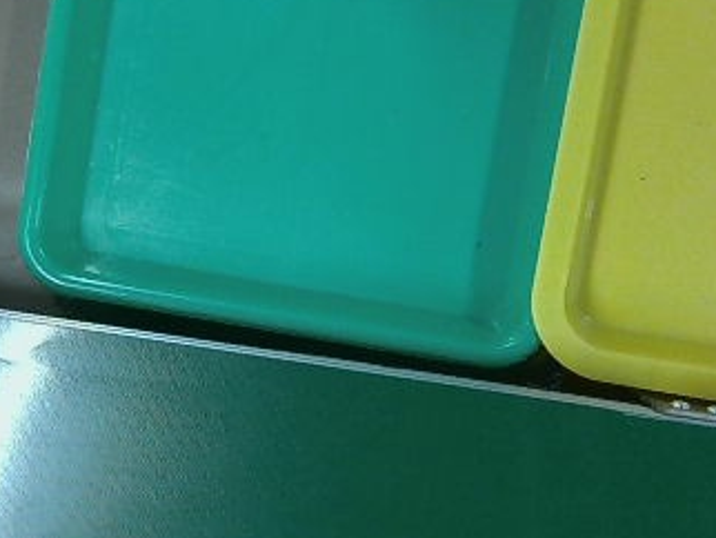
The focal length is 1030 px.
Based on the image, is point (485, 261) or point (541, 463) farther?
point (485, 261)

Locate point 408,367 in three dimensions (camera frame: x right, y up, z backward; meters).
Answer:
(0.023, -0.047, -0.484)

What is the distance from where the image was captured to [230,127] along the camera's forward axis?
502mm

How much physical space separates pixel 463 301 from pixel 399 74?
11.2 centimetres

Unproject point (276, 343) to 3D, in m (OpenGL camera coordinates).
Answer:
(-0.039, -0.035, -0.490)

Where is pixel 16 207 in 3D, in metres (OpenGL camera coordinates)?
(-0.169, 0.030, -0.511)

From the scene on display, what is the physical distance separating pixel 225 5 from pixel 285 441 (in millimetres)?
212

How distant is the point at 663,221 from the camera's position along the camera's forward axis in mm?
490

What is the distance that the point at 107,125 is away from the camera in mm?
503

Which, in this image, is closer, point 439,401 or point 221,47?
point 439,401

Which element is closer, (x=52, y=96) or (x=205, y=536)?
(x=205, y=536)

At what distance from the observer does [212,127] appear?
0.50m

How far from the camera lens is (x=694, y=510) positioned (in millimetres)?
425

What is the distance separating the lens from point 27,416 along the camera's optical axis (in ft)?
1.43

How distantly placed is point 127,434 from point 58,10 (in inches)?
7.91

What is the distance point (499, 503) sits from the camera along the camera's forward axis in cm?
42.9

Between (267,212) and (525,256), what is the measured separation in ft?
0.41

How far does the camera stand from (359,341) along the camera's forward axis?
0.47 meters

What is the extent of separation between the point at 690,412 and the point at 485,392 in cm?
8.5

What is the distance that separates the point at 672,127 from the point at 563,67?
0.06 m

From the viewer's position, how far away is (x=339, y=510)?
0.43 meters
